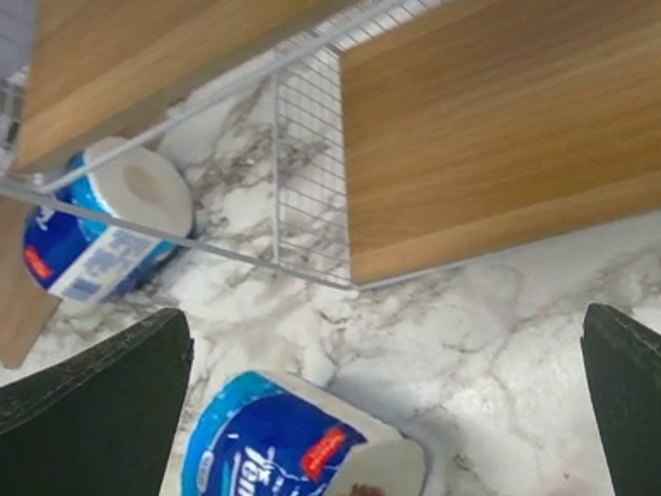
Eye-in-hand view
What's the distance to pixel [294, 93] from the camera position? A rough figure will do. It's 58 centimetres away.
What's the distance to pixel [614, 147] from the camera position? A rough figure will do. It's 37 centimetres away.
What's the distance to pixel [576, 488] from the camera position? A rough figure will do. It's 36 centimetres away.
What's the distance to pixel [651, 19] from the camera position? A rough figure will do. It's 37 centimetres away.
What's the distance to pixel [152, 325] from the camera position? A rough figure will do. It's 14 centimetres away.
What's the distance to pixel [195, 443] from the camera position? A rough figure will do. It's 42 centimetres away.
